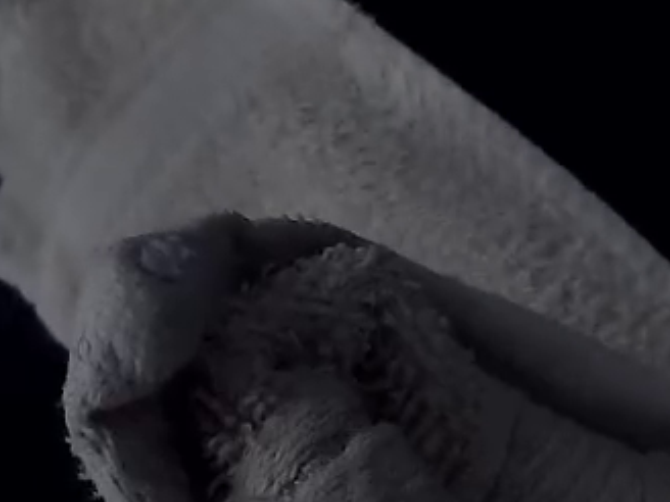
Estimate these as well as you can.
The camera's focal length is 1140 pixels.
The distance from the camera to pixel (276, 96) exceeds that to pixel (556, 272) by 1.9 inches.
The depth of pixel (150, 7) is 10.5 inches.
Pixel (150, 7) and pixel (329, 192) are 3.0 inches apart.
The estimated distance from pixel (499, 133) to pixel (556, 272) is 1.3 inches.
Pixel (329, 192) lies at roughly 9.1 inches from the camera.
